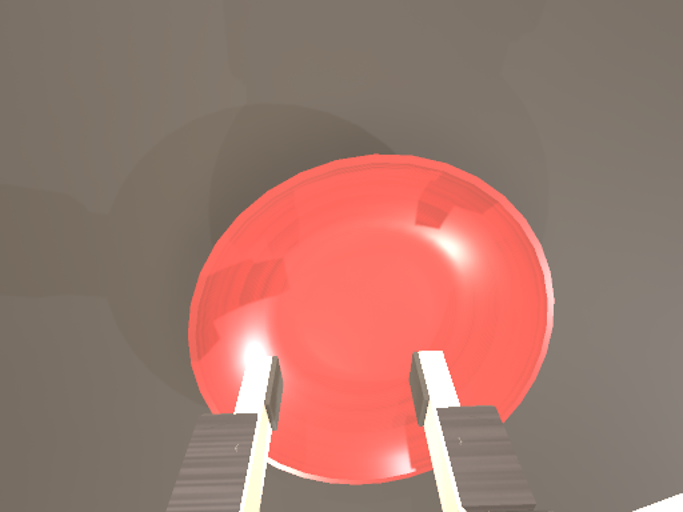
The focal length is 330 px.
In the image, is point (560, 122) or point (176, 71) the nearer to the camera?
point (176, 71)

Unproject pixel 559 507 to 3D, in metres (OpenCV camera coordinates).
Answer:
(0.156, 0.180, 0.237)

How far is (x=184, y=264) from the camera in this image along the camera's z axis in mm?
161

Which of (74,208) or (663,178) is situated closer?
(74,208)

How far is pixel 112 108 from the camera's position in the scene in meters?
0.139

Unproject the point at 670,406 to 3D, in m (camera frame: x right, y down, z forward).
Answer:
(0.217, 0.099, 0.219)

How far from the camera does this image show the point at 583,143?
16.2 centimetres

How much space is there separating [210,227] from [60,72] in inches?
3.24

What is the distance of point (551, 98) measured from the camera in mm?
155

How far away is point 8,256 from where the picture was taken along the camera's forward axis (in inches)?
5.98

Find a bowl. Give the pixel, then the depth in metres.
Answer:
(368, 303), 0.172 metres

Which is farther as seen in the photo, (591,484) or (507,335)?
(591,484)

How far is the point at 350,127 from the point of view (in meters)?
0.150

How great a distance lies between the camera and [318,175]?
4.86 inches

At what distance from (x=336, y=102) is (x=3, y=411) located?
23.2cm

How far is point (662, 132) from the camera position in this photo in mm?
165

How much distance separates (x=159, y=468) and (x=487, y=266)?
0.217 m

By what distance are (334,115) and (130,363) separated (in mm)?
162
